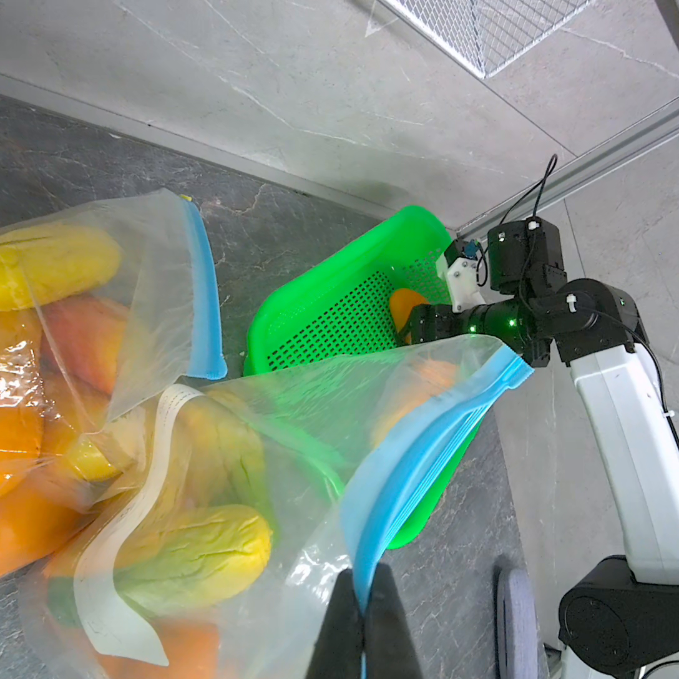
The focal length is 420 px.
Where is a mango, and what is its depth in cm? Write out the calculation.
Location: (38, 263)
Edge pixels: (31, 226), (49, 302)
Size in pixels = sqrt((49 - 31)**2 + (302 - 226)**2) = 78 px
Physical size ~ 4.4 cm
Distance = focal length * physical size / size in pixels = 420 * 4.4 / 78 = 23.7 cm
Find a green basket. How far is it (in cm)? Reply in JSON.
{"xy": [325, 316], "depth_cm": 53.2}
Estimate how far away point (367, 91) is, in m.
0.475
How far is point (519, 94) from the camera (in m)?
0.523
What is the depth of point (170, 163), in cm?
44.6
